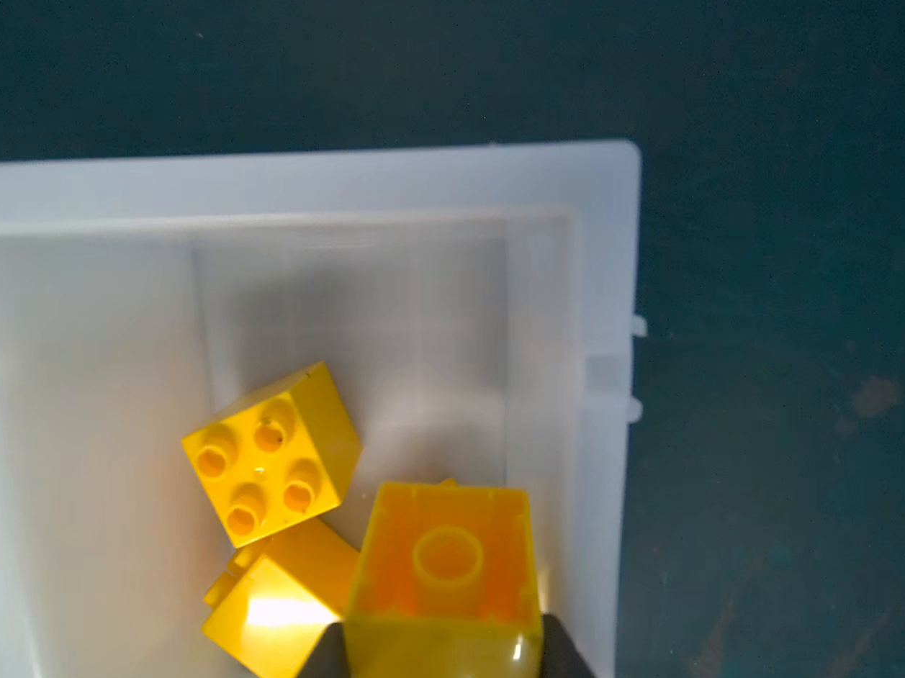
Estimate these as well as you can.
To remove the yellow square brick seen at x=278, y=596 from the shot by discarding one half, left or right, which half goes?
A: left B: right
A

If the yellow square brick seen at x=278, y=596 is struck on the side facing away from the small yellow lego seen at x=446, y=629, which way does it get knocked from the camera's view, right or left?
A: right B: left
A

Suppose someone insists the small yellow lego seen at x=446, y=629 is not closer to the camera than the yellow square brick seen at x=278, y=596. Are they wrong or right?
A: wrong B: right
A

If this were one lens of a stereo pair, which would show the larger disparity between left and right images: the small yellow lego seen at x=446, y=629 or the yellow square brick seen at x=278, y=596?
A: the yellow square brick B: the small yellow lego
B

